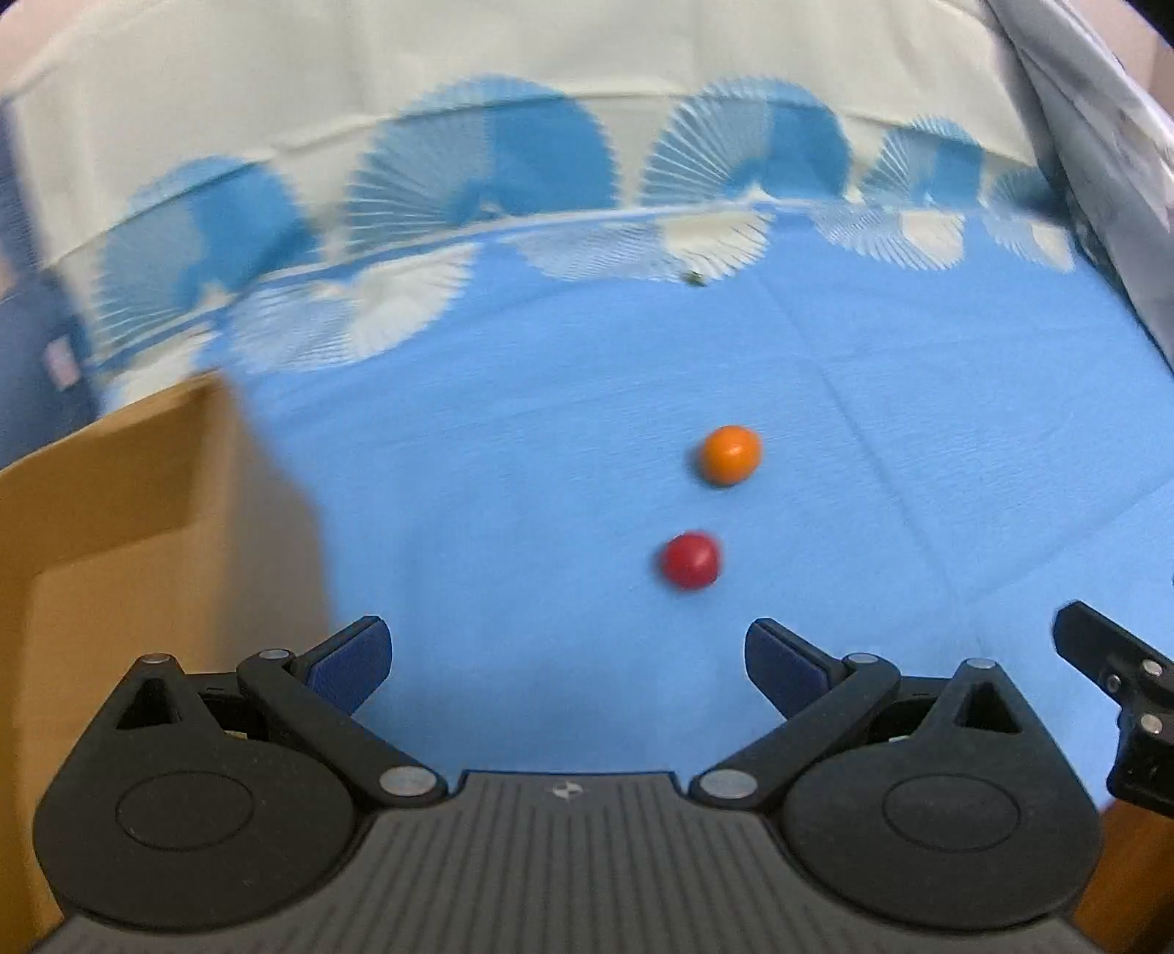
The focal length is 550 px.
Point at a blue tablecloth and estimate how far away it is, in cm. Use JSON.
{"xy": [551, 456], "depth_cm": 34.3}
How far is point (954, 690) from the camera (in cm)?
7.1
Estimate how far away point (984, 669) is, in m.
0.076
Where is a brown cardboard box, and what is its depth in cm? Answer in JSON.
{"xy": [111, 529], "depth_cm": 27.0}
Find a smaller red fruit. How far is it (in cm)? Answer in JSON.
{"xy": [690, 560], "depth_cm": 27.5}
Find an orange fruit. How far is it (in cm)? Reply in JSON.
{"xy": [728, 456], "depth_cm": 30.8}
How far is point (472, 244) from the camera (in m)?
0.480
